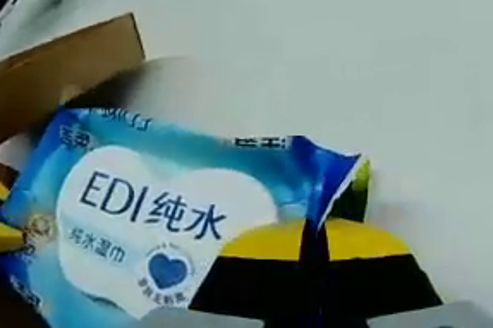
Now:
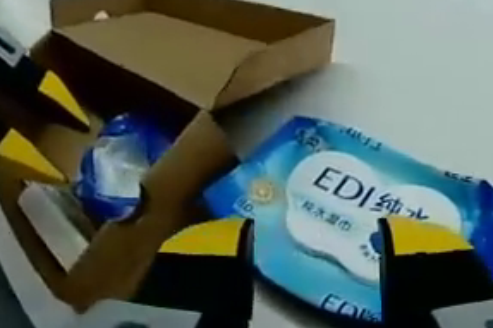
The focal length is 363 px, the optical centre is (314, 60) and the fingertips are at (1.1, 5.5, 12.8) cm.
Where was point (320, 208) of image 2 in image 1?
[89, 235]
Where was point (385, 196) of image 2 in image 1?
[161, 198]
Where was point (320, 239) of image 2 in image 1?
[95, 280]
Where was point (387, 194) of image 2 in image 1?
[163, 195]
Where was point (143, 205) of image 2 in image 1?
out of view
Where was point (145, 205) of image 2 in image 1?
out of view
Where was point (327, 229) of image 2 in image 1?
[99, 263]
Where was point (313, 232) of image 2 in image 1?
[86, 272]
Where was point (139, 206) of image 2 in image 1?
out of view
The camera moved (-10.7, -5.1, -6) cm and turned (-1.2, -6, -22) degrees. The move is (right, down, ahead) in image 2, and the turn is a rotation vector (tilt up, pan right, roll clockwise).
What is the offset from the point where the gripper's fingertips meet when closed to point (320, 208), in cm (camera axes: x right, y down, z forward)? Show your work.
Same point in image 1: (89, 235)
Lens distortion: too large to triangulate
Estimated depth ≈ 20.0 cm
Right of the camera ≈ 0.3 cm
Down from the camera ≈ 8.7 cm
Offset = (right, down, depth) - fingertips = (0.3, 8.7, 20.0) - (1.1, 5.5, 12.8) = (-0.8, 3.2, 7.2) cm
If I closed now, would that point be between the fingertips? no
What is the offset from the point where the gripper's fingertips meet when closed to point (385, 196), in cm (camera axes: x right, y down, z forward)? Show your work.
Same point in image 1: (161, 198)
Lens distortion: too large to triangulate
Estimated depth ≈ 20.3 cm
Right of the camera ≈ 4.2 cm
Down from the camera ≈ 8.1 cm
Offset = (right, down, depth) - fingertips = (4.2, 8.1, 20.3) - (1.1, 5.5, 12.8) = (3.1, 2.6, 7.5) cm
If I closed now, would that point be between the fingertips? no
